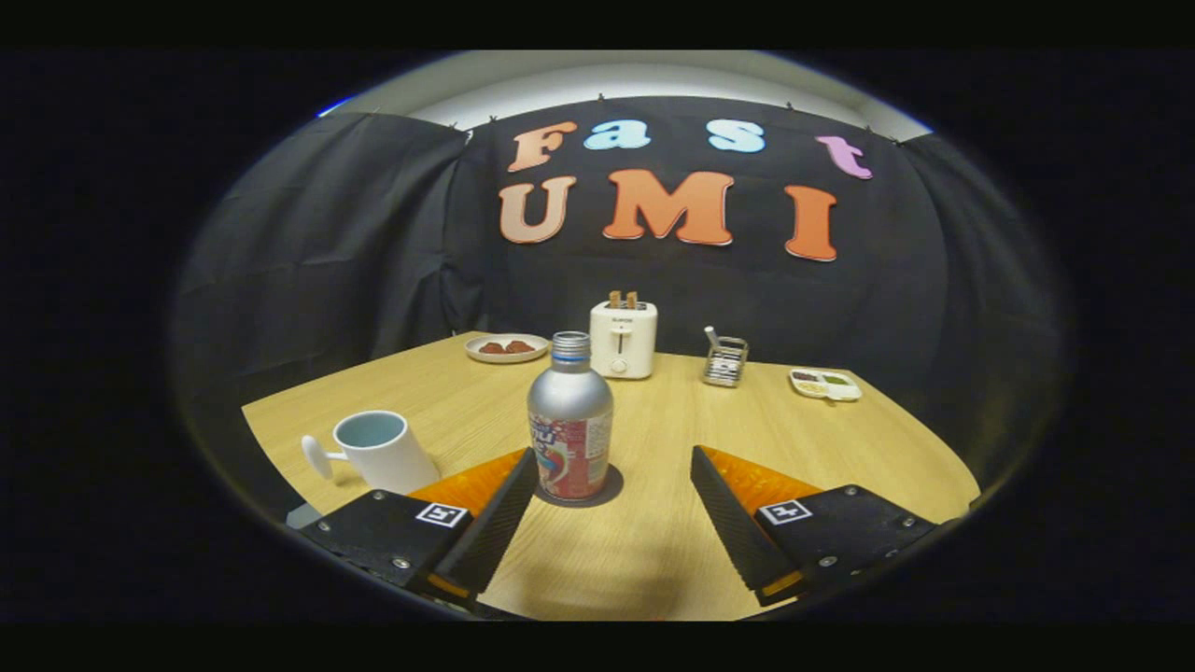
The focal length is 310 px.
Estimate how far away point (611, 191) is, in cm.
75.5
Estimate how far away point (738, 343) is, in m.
0.612
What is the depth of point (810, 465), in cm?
30.4
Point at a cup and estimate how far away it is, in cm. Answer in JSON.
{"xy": [378, 452], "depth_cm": 17.4}
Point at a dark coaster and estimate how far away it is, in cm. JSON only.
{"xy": [607, 492], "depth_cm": 27.4}
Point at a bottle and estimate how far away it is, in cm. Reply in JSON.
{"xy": [570, 420], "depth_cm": 20.0}
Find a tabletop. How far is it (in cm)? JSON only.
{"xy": [653, 439], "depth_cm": 38.5}
